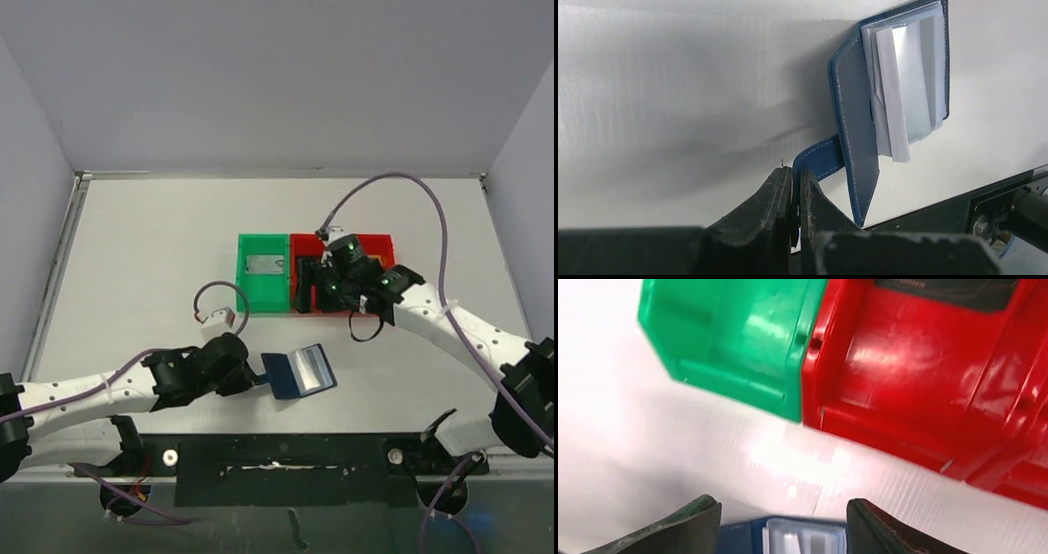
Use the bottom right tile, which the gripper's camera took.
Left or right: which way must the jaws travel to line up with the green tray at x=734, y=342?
left
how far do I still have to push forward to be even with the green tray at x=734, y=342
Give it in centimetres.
16.5 cm
